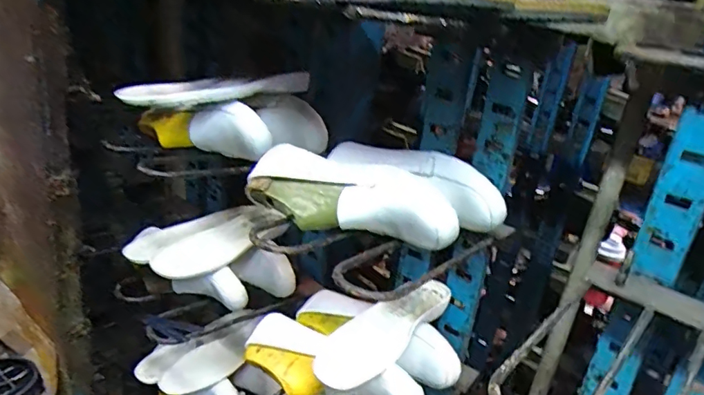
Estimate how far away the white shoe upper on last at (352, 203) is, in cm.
56.3
